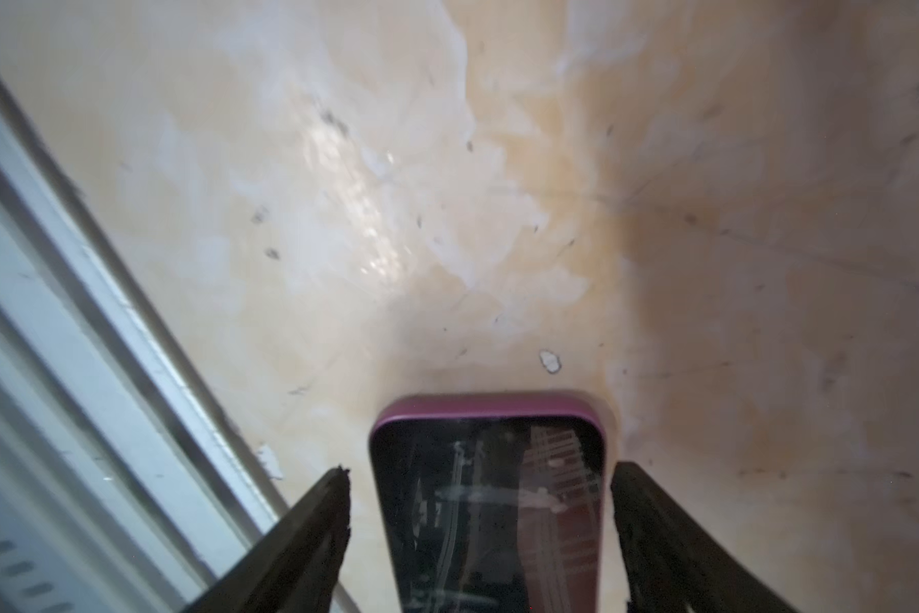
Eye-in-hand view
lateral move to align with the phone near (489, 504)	Right: 0.004 metres
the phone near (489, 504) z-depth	0.107 metres
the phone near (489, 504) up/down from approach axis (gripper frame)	Down: 0.015 metres
